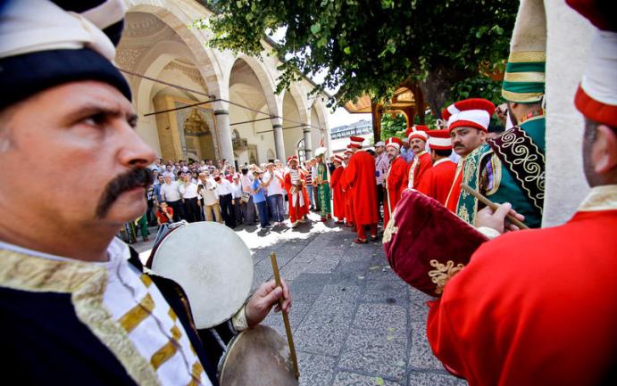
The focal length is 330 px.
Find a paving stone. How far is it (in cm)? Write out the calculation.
Position in the image: (376, 353)
Edge pixels: (344, 349), (405, 356)
Size in pixels = sqrt((405 - 344)^2 + (356 - 349)^2) = 61 px
Physical size ≈ 43.7 cm
Distance = focal length * physical size / size in pixels = 330 * 43.7 / 61 = 236.4 cm
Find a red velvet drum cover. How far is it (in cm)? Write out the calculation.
Position in the image: (428, 242)
Edge pixels: (401, 199), (449, 278)
Size in pixels = sqrt((449 - 401)^2 + (278 - 199)^2) = 92 px
Physical size ≈ 28.7 cm
Distance = focal length * physical size / size in pixels = 330 * 28.7 / 92 = 102.9 cm
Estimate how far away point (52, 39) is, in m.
0.78
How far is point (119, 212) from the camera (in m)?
0.82
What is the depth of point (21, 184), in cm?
75.2
